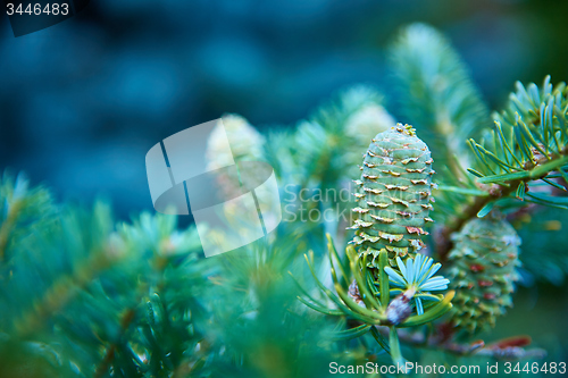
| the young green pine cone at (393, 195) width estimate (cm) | 3.3 |
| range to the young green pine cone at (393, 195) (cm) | 18.7 |
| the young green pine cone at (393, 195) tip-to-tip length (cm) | 6.2 |
